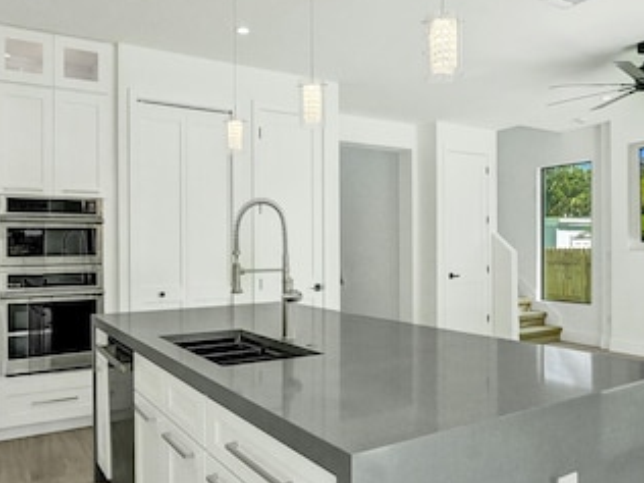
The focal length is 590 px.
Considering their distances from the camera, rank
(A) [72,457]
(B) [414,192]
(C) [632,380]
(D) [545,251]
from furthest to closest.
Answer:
1. (D) [545,251]
2. (B) [414,192]
3. (A) [72,457]
4. (C) [632,380]

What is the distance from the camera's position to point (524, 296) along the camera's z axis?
330 inches

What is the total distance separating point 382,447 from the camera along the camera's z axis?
1026mm

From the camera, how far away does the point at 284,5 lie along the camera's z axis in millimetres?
3721

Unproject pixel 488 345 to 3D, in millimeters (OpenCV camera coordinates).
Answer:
(544, 347, 1945)

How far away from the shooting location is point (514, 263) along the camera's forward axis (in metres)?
7.06

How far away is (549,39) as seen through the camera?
4425 mm

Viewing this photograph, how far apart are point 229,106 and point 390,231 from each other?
3.10 metres

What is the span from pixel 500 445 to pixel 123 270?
3.54m

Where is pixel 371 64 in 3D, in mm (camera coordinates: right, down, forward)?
(403, -1450, 4927)

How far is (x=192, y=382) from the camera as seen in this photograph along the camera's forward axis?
5.41 feet

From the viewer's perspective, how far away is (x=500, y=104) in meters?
6.28

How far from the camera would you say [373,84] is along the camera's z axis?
5.51m

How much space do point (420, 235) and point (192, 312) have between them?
4.33m

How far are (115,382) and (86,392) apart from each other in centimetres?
178

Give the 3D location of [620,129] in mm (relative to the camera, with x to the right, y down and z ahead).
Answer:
(3464, -1287, 7024)

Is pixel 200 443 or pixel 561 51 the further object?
pixel 561 51

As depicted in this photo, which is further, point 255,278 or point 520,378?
point 255,278

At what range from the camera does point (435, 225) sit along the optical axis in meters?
6.74

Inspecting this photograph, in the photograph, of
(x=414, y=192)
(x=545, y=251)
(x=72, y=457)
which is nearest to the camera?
(x=72, y=457)

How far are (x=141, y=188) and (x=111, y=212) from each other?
29 cm

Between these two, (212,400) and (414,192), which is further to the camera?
(414,192)

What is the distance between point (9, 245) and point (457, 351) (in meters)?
3.19
